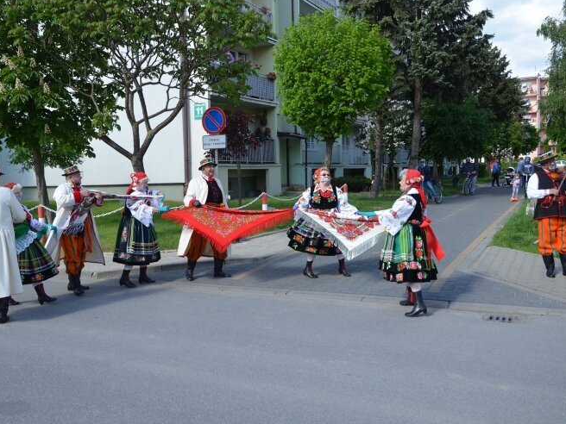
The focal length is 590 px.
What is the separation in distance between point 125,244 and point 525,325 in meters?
5.61

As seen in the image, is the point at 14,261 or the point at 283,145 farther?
the point at 283,145

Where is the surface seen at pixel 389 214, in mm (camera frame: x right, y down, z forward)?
(1252, 25, 6938)

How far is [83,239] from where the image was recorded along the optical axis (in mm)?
8682

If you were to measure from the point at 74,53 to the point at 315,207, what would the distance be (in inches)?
327

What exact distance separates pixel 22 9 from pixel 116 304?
8492mm

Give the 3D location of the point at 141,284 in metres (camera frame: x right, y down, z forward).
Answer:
(-2.26, 1.16, 9.26)

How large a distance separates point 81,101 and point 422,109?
20.8 m

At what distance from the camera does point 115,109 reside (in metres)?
14.8

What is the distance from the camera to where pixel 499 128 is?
159ft

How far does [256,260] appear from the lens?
1141cm

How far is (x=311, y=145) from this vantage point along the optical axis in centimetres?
3338

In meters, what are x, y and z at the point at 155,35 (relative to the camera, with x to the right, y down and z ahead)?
(-3.06, -4.24, 14.01)

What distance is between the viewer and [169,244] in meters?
12.8

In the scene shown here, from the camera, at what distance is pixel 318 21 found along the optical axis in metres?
21.2

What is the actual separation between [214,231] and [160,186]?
55.2 feet

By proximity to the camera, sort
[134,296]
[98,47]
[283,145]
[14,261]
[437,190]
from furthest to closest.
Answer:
1. [283,145]
2. [437,190]
3. [98,47]
4. [134,296]
5. [14,261]

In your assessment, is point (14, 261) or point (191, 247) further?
point (191, 247)

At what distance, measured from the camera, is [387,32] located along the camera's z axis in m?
27.5

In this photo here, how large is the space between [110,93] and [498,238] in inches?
403

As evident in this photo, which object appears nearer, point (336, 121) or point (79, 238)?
point (79, 238)

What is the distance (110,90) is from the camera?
15233 mm

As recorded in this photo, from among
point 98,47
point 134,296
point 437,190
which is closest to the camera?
point 134,296
